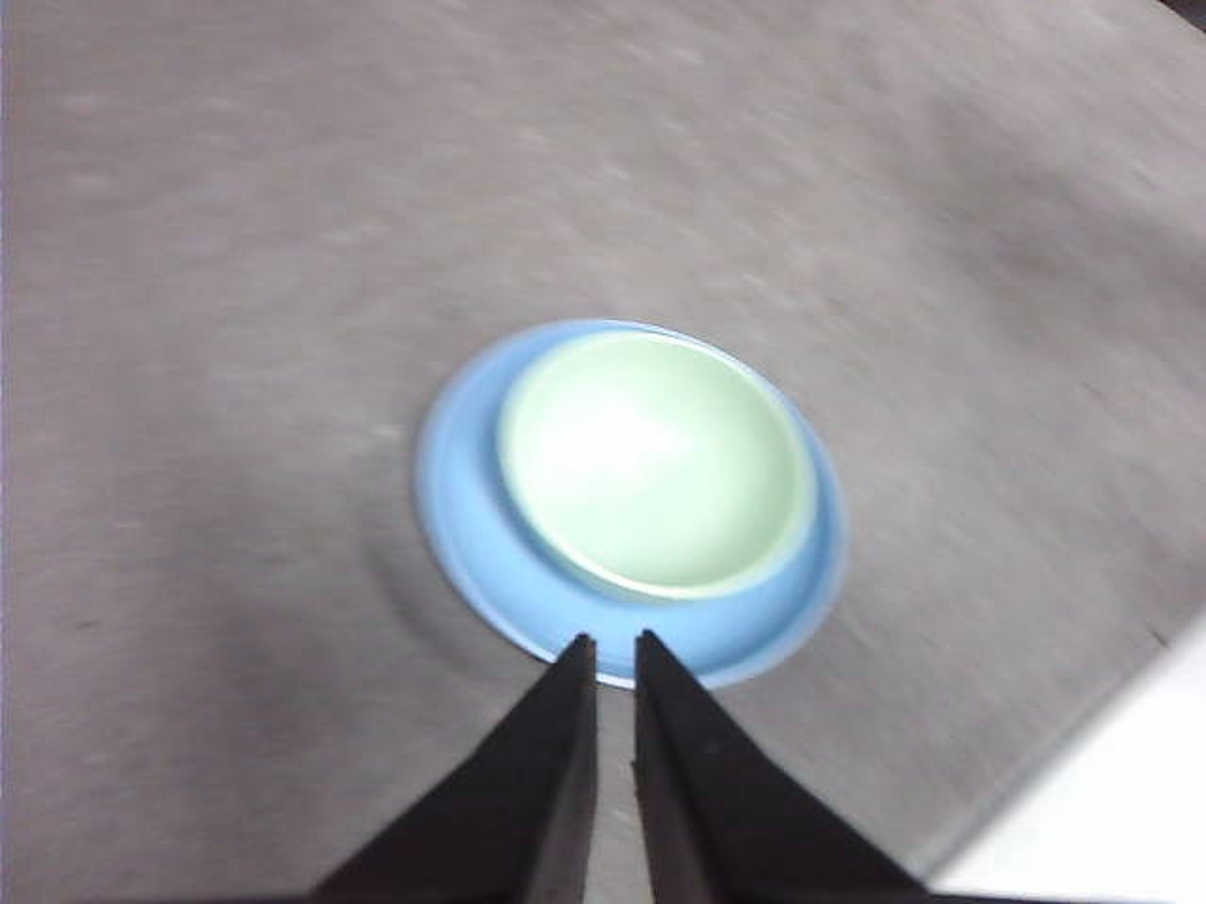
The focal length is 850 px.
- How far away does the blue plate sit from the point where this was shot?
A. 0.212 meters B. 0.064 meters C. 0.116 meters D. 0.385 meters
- D
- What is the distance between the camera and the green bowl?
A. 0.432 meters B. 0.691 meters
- A
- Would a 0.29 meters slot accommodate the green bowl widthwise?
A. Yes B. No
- A
